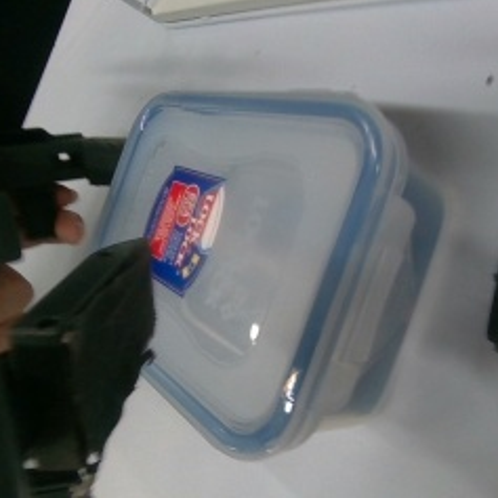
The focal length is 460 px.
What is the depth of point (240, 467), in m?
0.17
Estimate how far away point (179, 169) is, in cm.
15.2
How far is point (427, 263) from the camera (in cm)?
14.0
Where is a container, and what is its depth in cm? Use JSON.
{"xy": [274, 270], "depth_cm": 11.4}
